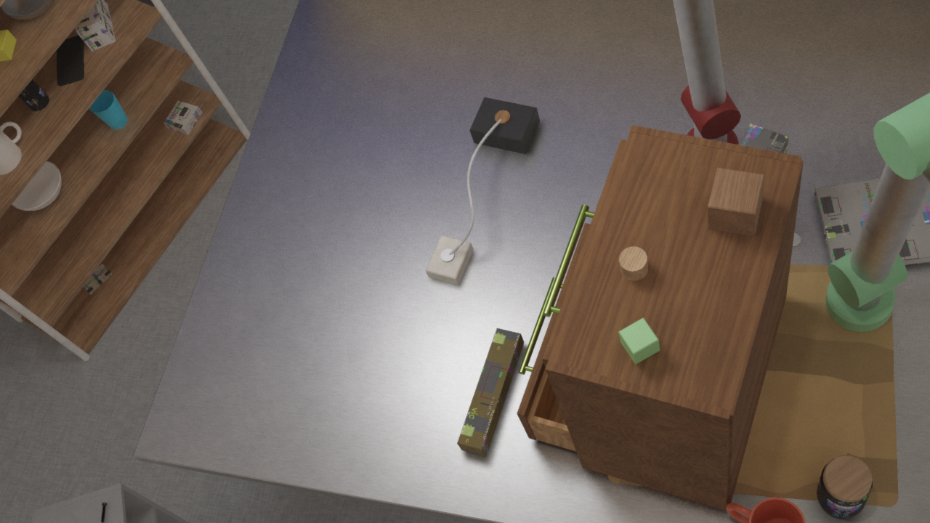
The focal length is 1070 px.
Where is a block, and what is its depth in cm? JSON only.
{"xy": [735, 202], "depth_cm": 126.9}
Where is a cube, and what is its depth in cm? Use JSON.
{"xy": [639, 341], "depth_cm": 123.8}
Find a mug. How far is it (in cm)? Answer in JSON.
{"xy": [768, 512], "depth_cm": 152.7}
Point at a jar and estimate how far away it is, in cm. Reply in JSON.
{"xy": [844, 486], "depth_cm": 144.8}
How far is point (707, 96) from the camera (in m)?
1.647
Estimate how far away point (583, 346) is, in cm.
128.5
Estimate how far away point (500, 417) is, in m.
1.697
